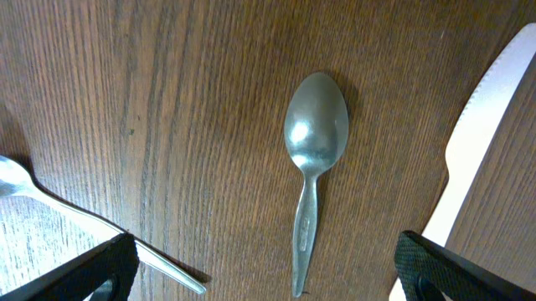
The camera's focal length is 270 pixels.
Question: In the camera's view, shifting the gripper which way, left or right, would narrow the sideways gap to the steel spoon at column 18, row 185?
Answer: left

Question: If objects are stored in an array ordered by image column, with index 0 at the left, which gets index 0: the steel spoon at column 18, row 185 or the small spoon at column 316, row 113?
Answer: the steel spoon

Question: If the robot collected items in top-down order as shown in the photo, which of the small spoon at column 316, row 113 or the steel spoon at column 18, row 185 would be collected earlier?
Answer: the small spoon

